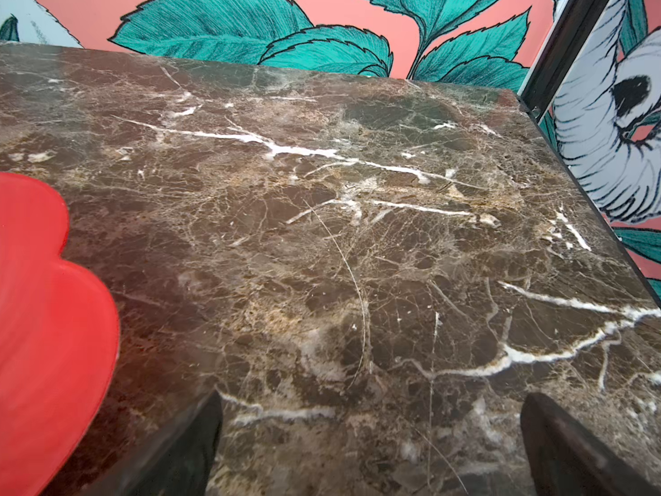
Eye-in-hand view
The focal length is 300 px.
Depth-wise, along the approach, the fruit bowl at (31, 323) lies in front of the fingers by 4 centimetres.
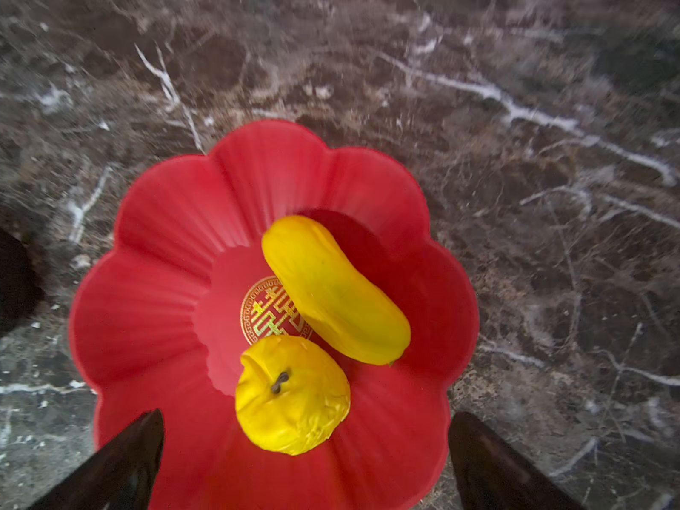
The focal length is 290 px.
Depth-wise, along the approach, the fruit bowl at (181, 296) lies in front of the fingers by 13 centimetres.
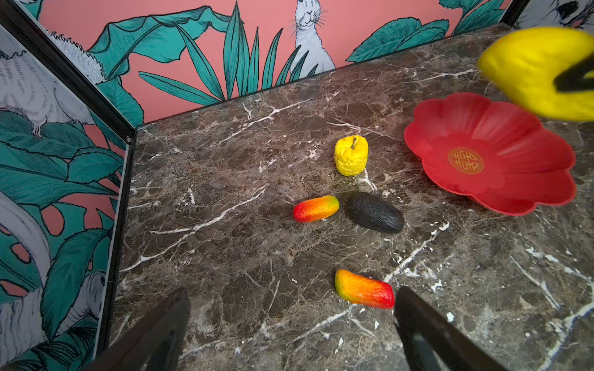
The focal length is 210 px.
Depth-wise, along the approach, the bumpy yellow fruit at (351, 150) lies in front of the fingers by 29 centimetres.
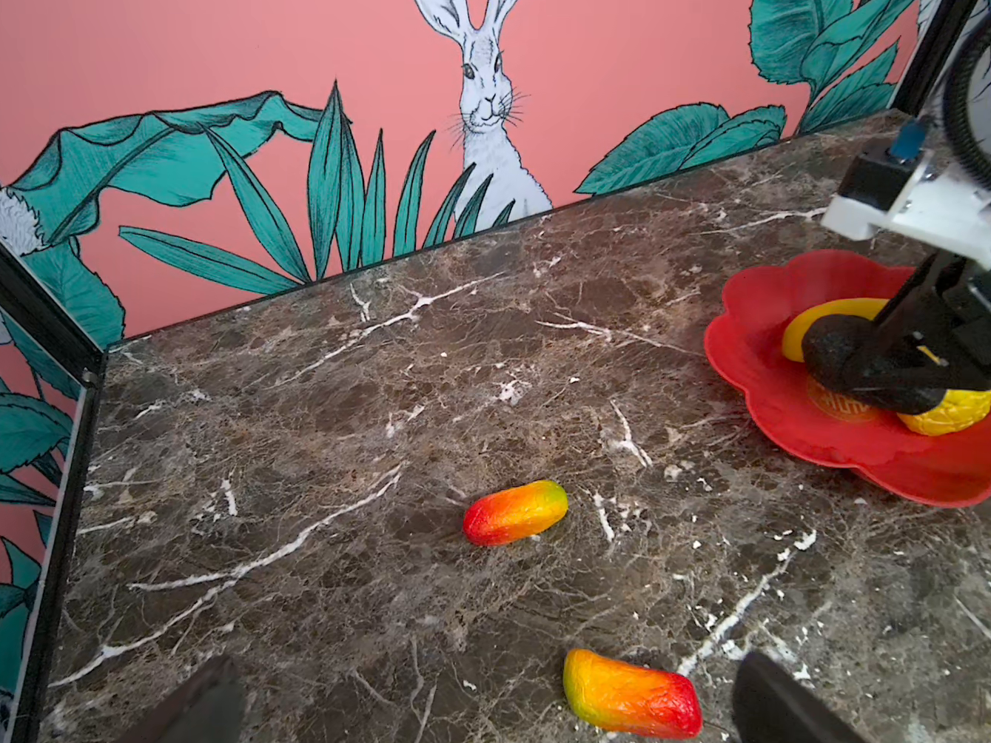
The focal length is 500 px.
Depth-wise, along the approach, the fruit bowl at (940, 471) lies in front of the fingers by 24 centimetres.
